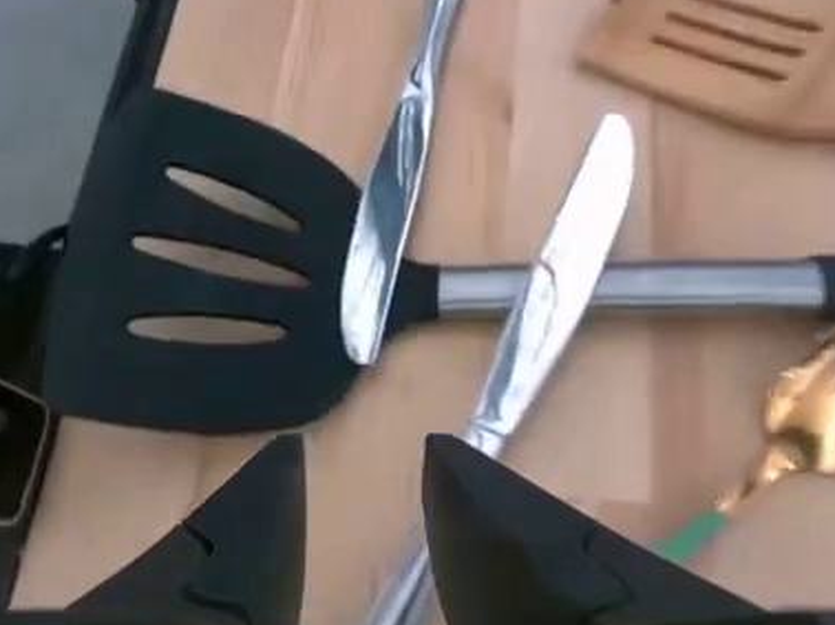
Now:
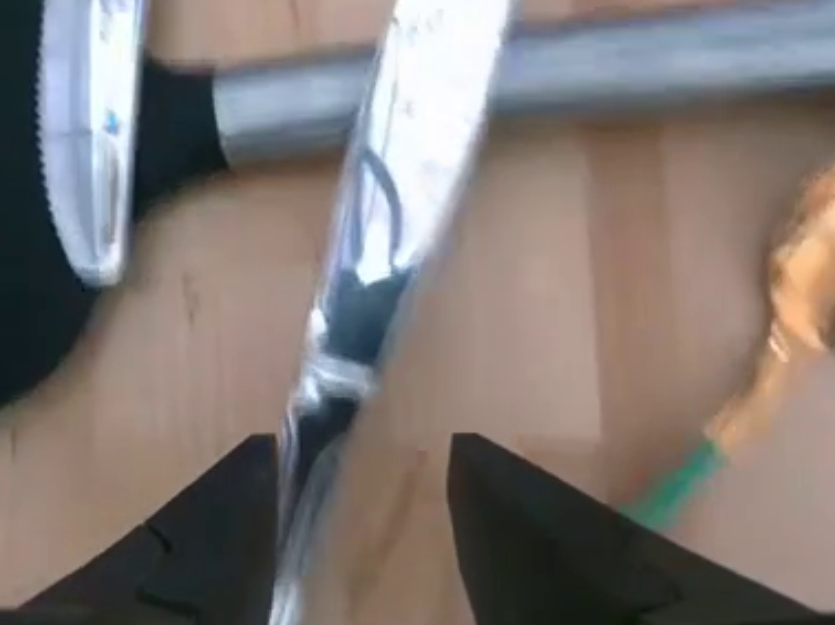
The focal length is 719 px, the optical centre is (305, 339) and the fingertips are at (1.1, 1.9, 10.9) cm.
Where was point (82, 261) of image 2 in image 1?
[353, 354]
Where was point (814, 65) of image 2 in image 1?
[784, 299]
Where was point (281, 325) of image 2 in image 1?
[456, 410]
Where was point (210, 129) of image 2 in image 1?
[434, 297]
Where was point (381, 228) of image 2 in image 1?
[521, 355]
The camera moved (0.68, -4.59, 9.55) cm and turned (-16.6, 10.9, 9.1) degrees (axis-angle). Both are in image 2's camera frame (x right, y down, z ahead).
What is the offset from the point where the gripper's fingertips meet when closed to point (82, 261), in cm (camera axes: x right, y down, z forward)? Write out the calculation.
Same point in image 1: (353, 354)
Lens distortion: small
Corrected for the turn = (353, 354) rotated by (16.6, -10.9, -9.1) degrees = (199, 144)
Parallax in x = 199 - 82 = 117 px
Pixels from centre = 199 - 305 = -106 px
Depth = (focal length * move right - pixels from centre * move ahead) / parallax = (719 * 0.68 - (-106) * 9.55) / 117 = (488.92 - (-1012.3)) / 117 = 1501.22 / 117 = 12.8 cm
Right of the camera = (x - centre x) * depth / focal length = (82 - 305) * 12.8 / 719 = -4.0 cm
Down from the camera = (y - centre y) * depth / focal length = (261 - 339) * 12.8 / 719 = -1.4 cm
From the fingertips = (right, down, depth) - fingertips = (-4.0, -1.4, 12.8) - (1.1, 1.9, 10.9) = (-5.1, -3.3, 1.9) cm
Between the fingers? no
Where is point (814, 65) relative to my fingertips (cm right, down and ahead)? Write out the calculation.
Same point in image 1: (784, 299)
Lens distortion: small
Corrected for the turn = (784, 299) rotated by (16.6, -10.9, -9.1) degrees = (605, 31)
Parallax in x = 605 - 814 = -209 px
Pixels from centre = 605 - 305 = 300 px
Depth = (focal length * move right - pixels from centre * move ahead) / parallax = (719 * 0.68 - 300 * 9.55) / (-209) = (488.92 - 2865) / (-209) = -2376.08 / (-209) = 11.4 cm
Right of the camera = (x - centre x) * depth / focal length = (814 - 305) * 11.4 / 719 = 8.1 cm
Down from the camera = (y - centre y) * depth / focal length = (65 - 339) * 11.4 / 719 = -4.3 cm
From the fingertips = (right, down, depth) - fingertips = (8.1, -4.3, 11.4) - (1.1, 1.9, 10.9) = (7.0, -6.2, 0.5) cm
Between the fingers? no
